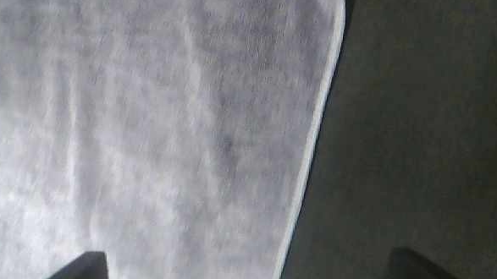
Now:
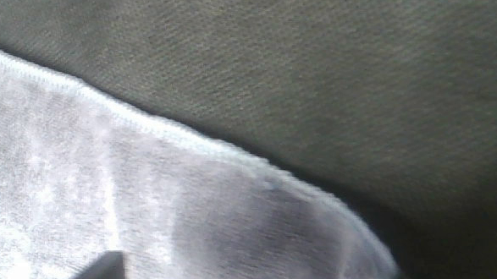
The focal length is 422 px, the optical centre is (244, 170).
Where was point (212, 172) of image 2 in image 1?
out of view
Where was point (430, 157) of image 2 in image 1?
out of view
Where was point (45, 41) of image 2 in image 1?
out of view
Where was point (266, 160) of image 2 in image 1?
out of view
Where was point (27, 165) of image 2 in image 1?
out of view
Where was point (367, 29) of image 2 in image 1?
out of view
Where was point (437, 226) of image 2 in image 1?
out of view
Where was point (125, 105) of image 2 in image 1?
out of view
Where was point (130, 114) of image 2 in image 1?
out of view
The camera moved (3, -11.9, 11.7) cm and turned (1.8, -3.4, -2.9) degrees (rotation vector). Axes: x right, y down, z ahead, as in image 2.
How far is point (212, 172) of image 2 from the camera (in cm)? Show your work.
Same point in image 1: out of view, so can't triangulate
Depth by eye ≈ 13.5 cm
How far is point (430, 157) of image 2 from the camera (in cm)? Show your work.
Same point in image 1: out of view, so can't triangulate
Depth by eye ≈ 11.1 cm
